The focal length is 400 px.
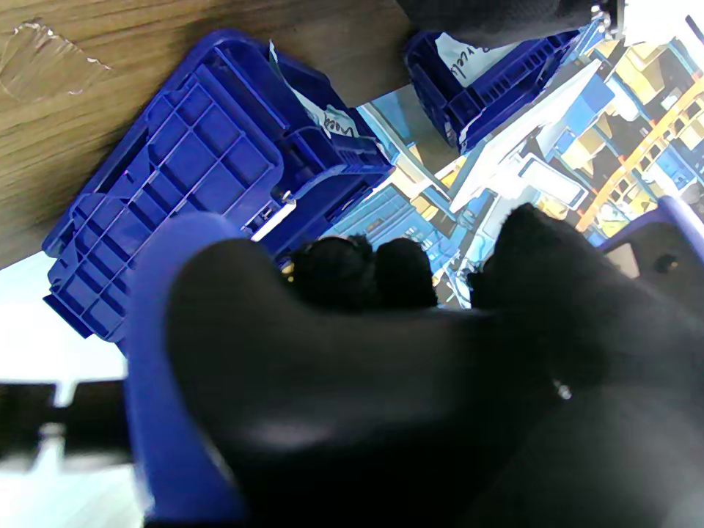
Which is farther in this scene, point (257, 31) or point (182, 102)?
point (257, 31)

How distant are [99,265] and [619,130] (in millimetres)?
1046

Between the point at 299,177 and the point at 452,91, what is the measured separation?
319mm

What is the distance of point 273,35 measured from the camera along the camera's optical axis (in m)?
0.366

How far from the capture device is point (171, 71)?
0.331 metres

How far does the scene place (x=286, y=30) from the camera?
1.219 ft

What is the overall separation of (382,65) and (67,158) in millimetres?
399

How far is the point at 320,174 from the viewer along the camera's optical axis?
298mm

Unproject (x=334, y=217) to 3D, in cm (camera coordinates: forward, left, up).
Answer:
(48.4, 1.9, 5.6)

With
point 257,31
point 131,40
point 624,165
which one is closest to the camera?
point 131,40

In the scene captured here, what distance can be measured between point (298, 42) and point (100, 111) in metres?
0.188

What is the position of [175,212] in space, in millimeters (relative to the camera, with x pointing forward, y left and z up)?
(319, 133, 40)

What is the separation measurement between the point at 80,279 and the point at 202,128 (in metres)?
0.180

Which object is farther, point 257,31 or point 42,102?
point 257,31

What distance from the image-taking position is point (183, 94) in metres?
0.287

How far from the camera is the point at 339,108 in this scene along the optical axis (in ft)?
1.427

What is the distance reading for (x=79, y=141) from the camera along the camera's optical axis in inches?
13.24

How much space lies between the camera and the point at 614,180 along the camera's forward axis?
0.827 metres

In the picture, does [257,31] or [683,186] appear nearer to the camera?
[257,31]

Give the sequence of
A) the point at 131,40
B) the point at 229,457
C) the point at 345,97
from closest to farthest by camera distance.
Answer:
the point at 229,457
the point at 131,40
the point at 345,97

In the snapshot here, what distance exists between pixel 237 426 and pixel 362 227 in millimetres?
578

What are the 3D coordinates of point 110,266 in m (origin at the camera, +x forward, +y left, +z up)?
(0.353, 0.199, -0.002)

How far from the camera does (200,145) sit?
29.6 centimetres
